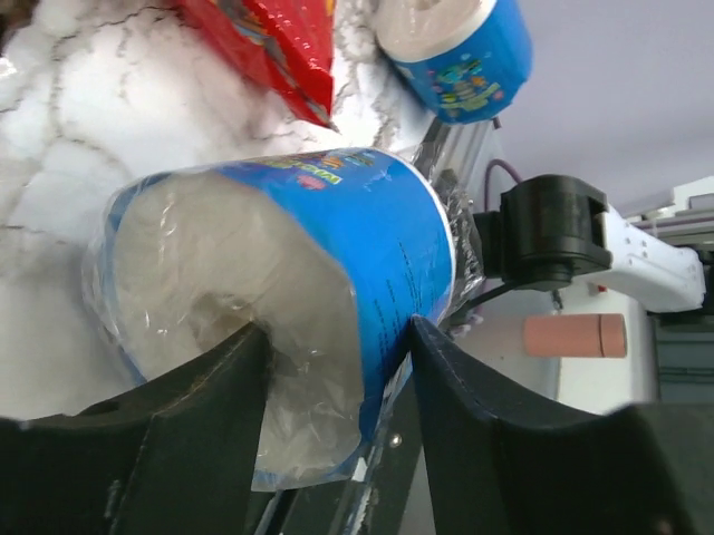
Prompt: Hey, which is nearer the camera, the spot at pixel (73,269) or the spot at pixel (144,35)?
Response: the spot at pixel (73,269)

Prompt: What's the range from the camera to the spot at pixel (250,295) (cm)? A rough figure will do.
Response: about 13 centimetres

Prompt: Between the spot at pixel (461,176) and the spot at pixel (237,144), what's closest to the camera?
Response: the spot at pixel (237,144)

